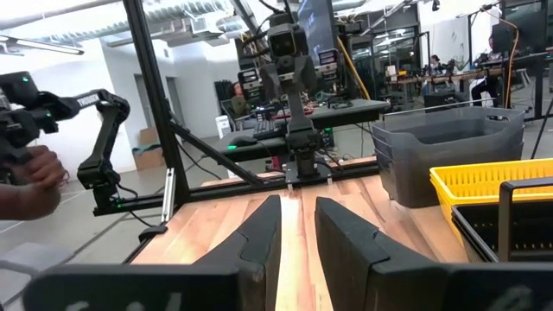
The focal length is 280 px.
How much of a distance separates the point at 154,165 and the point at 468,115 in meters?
5.02

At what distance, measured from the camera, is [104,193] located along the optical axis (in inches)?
32.15

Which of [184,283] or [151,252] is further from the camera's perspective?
[151,252]

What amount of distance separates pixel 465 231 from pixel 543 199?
0.272ft

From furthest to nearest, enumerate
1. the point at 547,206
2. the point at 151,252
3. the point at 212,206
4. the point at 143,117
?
the point at 143,117
the point at 212,206
the point at 151,252
the point at 547,206

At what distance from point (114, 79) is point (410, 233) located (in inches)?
217.02

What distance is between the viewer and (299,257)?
456 millimetres

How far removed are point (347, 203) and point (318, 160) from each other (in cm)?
24.1

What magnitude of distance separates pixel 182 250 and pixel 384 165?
0.43 metres

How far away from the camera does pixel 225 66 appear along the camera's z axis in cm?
492.1

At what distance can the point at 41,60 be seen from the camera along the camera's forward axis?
15.024 ft

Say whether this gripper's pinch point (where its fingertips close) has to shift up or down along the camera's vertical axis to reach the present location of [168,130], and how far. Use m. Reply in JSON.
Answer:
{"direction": "up", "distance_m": 0.093}

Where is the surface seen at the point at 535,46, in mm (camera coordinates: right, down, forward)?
(3065, -1306, 3279)

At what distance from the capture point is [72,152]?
4535 mm

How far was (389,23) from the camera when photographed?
4.51 m

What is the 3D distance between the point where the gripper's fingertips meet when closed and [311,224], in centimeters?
46.7

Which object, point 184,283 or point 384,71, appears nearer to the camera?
point 184,283

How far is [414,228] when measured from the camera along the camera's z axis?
477mm

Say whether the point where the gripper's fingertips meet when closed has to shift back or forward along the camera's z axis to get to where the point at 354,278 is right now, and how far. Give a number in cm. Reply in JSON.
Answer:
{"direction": "back", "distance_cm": 3.9}

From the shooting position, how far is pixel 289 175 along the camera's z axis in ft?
2.65

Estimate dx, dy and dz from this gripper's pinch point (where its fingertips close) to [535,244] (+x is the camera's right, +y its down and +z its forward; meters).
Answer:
(0.252, 0.070, 0.172)

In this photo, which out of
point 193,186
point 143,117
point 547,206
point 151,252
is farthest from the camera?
point 143,117

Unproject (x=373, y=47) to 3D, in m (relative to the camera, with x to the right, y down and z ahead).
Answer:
(1.605, -1.795, 4.557)

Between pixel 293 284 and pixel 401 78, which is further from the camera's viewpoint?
pixel 401 78

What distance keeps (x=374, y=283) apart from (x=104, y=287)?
50 mm

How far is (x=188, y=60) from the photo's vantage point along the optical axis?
4924 mm

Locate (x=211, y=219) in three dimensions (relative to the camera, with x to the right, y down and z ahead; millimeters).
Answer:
(-152, 149, 667)
